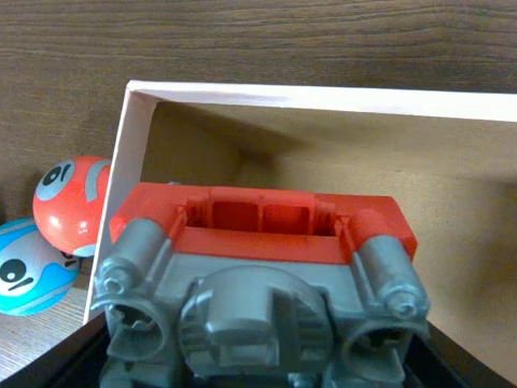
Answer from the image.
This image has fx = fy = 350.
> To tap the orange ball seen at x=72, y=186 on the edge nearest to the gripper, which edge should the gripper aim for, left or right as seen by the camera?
right
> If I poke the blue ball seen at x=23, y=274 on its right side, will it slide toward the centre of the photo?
no
